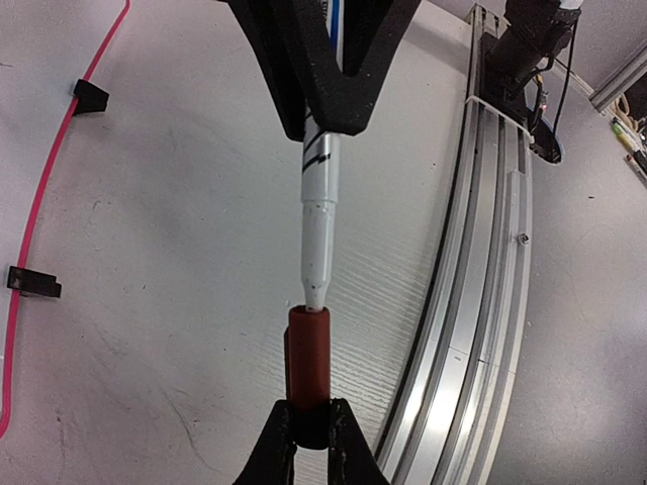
I'm wondering how far the marker at pixel [318, 232] is from the red cap at pixel [308, 369]. Report lengths in millimeters.
about 36 millimeters
How far away does the marker at pixel [318, 232] sit from the point where this was shot? Report lengths in millimeters.
about 88 millimeters
What's the z-distance of the spot at pixel [478, 402] from the camera? Report lengths in millimeters.
about 207 millimeters
Tell me the distance from the viewpoint to the spot at pixel [316, 473]. Report lengths in millimeters.
about 179 millimeters
Now determine: the spot at pixel [390, 155] or the red cap at pixel [308, 369], which is farther from the camera?
the spot at pixel [390, 155]
